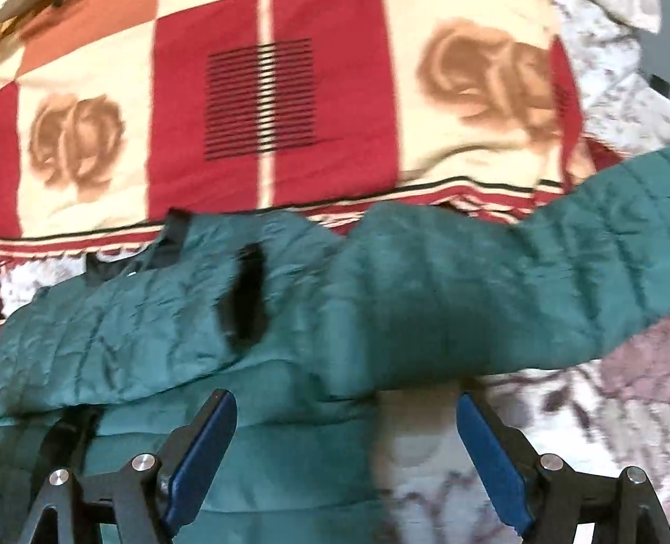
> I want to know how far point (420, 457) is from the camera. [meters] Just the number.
0.164
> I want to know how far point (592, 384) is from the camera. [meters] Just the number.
0.181
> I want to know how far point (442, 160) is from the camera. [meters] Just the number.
0.311
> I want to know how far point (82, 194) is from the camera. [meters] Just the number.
0.322
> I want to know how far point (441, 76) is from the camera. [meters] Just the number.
0.292
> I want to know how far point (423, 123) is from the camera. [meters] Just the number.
0.304
